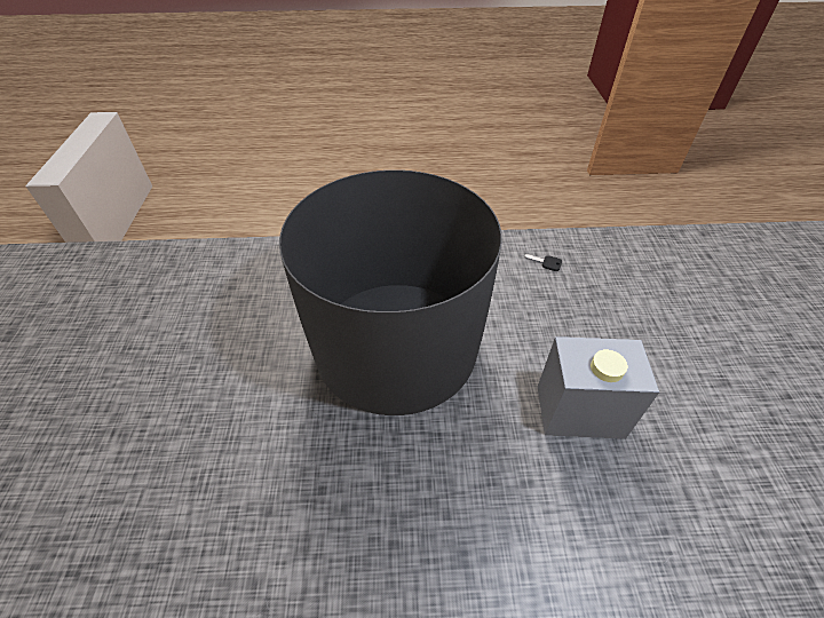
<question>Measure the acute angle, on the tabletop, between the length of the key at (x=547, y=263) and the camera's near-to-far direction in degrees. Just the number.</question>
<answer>66</answer>
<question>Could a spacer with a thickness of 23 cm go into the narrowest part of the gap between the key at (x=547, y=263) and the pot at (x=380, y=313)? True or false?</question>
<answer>false</answer>
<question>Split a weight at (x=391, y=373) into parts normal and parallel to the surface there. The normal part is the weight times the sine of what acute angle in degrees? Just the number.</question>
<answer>2</answer>
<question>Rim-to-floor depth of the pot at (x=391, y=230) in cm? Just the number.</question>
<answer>14</answer>
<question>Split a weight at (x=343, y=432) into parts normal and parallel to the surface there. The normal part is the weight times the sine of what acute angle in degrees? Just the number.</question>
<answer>90</answer>
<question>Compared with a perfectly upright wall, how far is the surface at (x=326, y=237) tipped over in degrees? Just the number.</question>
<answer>1</answer>
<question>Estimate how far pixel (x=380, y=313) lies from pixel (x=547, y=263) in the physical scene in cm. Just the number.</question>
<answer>31</answer>
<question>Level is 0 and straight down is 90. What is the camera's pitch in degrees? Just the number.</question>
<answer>48</answer>
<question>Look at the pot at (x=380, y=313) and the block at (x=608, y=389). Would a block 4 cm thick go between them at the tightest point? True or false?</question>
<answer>true</answer>
